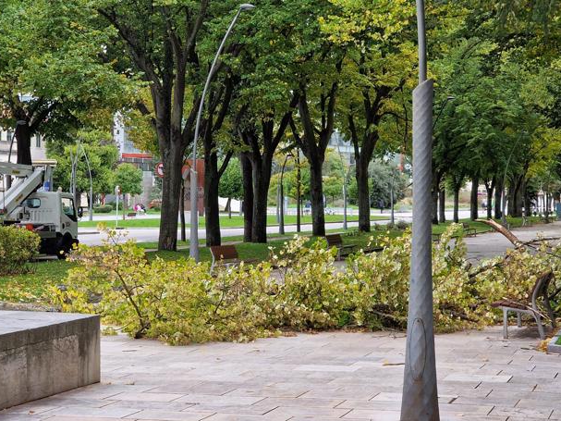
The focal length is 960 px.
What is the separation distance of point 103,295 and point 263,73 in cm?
1559

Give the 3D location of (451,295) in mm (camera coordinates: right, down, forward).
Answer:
(2585, 1286, 14485)

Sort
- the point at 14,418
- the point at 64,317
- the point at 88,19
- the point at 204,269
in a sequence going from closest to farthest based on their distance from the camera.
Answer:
the point at 14,418
the point at 64,317
the point at 204,269
the point at 88,19

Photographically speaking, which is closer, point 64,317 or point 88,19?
point 64,317

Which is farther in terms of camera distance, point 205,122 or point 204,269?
point 205,122

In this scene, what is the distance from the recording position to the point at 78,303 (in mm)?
13810

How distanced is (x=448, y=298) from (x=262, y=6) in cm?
1623

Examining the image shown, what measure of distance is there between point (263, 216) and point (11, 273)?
15690 mm

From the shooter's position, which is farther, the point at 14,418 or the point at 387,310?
the point at 387,310

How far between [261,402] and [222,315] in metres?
4.98

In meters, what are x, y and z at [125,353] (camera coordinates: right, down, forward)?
(-2.01, 1.86, 12.39)

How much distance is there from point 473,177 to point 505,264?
44004 mm

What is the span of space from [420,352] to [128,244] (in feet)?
23.5

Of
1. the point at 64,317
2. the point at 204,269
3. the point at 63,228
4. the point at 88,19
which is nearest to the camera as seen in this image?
the point at 64,317

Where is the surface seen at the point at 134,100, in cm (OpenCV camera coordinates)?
(-441, -332, 2889)

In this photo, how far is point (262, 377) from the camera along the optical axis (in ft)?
34.1

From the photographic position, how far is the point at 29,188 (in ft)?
108

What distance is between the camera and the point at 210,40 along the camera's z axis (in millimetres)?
29206

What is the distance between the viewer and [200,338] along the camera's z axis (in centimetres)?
1351

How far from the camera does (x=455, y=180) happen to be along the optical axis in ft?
196

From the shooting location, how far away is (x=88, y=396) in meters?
9.29

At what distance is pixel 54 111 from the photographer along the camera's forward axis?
3810 centimetres

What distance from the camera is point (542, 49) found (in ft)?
78.9
